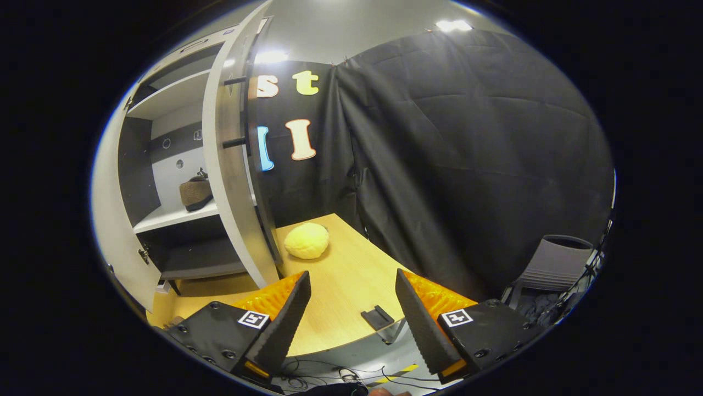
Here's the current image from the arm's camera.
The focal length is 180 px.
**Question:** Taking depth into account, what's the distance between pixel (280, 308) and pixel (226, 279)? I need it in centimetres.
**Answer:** roughly 62.7 centimetres

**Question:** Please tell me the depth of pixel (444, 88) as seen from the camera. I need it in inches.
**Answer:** roughly 20.5 inches

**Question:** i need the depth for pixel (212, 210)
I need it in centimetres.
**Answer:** roughly 32.5 centimetres

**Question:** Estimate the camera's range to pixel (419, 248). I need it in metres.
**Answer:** roughly 0.782 metres

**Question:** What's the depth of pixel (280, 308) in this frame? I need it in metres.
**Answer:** roughly 0.083 metres

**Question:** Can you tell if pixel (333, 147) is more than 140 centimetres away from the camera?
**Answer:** nope

